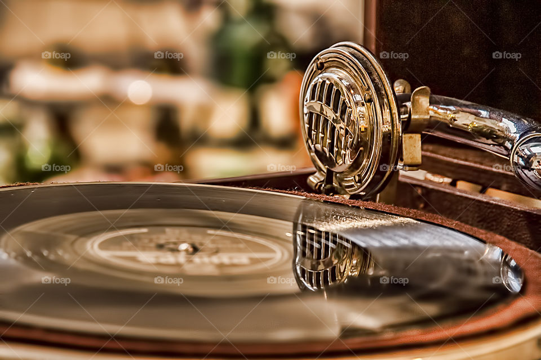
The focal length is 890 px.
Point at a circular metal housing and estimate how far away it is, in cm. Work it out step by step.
Position in the image: (349, 121)
Endpoints: (341, 42), (357, 193)
Size in pixels = √((357 − 341)² + (193 − 42)²) = 152 px
True size ≈ 5.7 cm
Depth = focal length × true size ÷ size in pixels = 890 × 5.7 ÷ 152 = 33.4 cm
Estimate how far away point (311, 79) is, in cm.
36.2
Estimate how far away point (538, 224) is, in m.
0.337
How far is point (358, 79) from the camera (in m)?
0.323
